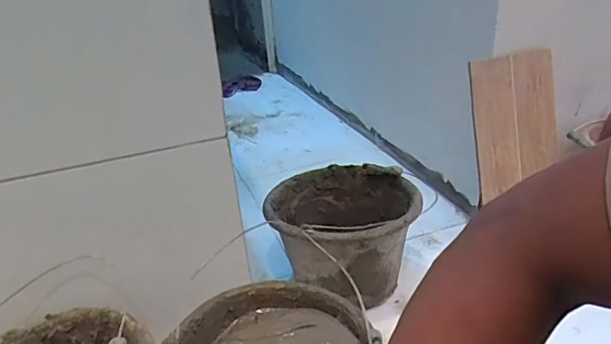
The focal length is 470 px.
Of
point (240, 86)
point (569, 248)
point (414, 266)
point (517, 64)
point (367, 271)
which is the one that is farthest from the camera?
point (240, 86)

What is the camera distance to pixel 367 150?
158.0 cm

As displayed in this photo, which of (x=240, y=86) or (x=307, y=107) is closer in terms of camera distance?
(x=307, y=107)

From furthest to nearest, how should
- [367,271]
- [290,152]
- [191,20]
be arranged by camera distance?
[290,152], [367,271], [191,20]

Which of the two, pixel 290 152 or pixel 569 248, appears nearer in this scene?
pixel 569 248

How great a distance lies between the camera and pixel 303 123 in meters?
1.737

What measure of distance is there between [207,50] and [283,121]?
1.212 metres

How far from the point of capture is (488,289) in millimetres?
259

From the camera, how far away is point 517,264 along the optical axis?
0.842 feet

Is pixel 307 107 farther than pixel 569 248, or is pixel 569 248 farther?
pixel 307 107

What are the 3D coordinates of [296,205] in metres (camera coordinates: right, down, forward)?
(-0.018, 0.070, 0.975)

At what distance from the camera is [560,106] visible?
1.043 meters

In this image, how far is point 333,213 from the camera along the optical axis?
998 millimetres

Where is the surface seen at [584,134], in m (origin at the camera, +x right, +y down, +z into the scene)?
(0.595, -0.080, 0.997)

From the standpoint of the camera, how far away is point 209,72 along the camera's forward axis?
2.076 ft

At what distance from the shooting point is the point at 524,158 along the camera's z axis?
103.2cm

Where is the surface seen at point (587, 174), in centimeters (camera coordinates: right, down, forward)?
(15.5, 0.1, 25.7)

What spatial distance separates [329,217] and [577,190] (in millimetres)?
755

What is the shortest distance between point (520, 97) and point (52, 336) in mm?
912

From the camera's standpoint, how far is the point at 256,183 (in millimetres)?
1393

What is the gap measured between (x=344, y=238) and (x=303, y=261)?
110 mm

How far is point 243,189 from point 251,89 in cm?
116.7

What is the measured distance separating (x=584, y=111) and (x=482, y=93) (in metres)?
0.346
